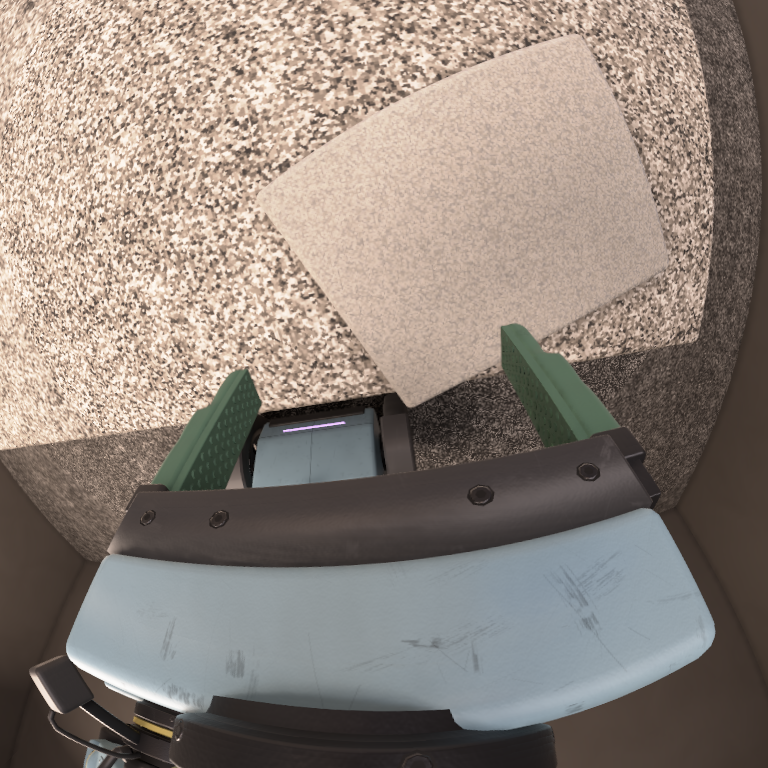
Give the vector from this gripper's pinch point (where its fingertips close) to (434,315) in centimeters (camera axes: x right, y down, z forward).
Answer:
(4.0, -4.0, 9.1)

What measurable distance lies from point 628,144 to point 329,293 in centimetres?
24.6

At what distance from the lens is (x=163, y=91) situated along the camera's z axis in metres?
0.157

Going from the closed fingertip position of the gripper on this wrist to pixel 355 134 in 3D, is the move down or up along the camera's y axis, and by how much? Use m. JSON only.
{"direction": "up", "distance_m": 0.144}

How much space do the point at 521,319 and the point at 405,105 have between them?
6.59 inches

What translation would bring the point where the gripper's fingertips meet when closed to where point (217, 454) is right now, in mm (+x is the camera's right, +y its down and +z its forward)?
(-55, 33, -37)

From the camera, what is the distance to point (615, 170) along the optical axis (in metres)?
0.183

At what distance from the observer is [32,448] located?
1.324m

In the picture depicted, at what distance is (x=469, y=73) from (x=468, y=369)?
0.211 meters

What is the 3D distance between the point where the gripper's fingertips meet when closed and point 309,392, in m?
0.149

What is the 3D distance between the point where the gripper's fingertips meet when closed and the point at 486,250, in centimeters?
12.8

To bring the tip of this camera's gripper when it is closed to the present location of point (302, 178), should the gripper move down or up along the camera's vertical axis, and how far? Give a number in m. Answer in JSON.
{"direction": "up", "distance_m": 0.121}

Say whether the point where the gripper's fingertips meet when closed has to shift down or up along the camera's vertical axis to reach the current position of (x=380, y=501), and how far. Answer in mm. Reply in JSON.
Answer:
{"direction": "down", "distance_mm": 29}

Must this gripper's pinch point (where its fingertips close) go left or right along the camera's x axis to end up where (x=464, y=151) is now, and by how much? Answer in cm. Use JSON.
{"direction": "right", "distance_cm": 5.5}

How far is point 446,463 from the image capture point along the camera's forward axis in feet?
4.315

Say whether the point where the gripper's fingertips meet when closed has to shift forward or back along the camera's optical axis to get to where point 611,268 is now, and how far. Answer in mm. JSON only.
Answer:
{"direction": "forward", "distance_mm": 69}

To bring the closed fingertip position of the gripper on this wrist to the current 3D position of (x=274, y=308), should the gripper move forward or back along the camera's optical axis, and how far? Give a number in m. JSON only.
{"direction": "forward", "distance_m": 0.098}

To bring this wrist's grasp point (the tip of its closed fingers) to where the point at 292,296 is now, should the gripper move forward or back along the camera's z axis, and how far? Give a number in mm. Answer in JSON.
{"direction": "forward", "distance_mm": 94}

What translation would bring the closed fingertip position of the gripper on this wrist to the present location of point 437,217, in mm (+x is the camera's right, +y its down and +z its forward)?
(39, -98, 56)

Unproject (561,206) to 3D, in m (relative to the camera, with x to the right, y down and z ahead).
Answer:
(0.120, -0.120, 0.201)
